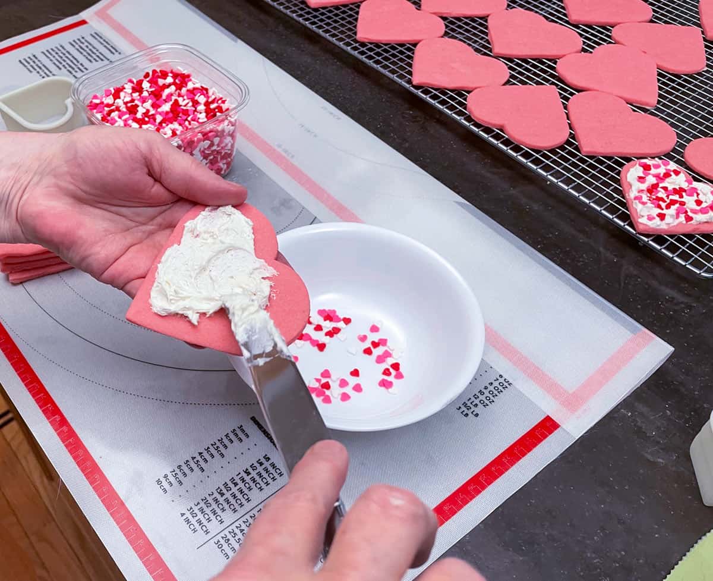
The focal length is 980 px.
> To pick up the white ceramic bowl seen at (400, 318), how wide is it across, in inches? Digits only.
5.0
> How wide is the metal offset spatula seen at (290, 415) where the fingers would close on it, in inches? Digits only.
0.9
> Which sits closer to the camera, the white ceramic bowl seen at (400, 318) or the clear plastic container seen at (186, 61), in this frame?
white ceramic bowl
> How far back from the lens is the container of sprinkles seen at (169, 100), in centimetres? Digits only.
65.7
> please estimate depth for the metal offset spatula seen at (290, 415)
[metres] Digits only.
0.441
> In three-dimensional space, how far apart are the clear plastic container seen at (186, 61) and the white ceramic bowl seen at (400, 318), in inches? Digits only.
10.6
